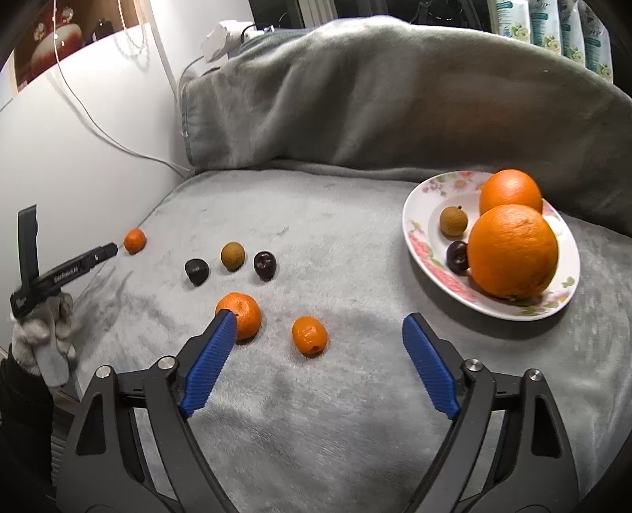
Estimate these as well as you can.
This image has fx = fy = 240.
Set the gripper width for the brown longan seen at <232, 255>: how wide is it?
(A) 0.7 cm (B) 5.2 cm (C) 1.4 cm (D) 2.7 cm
D
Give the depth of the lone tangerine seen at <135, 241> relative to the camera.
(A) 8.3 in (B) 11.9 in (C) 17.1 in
B
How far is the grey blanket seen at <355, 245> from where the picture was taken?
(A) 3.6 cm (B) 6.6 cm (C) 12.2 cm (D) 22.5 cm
D
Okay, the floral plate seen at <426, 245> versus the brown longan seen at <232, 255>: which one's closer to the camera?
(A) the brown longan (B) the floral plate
B
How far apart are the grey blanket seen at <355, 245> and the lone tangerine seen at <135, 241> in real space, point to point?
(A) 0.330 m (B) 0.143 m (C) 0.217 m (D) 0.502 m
A
